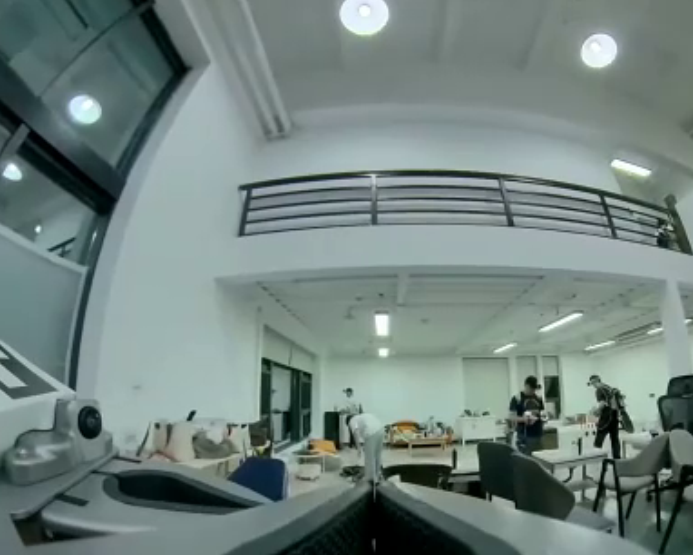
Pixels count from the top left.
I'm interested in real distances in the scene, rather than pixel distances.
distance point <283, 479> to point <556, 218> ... 4.0 m
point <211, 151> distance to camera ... 3.1 m
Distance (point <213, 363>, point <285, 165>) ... 2.9 m
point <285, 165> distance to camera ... 4.0 m
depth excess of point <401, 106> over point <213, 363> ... 1.1 m
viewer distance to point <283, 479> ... 1.2 m
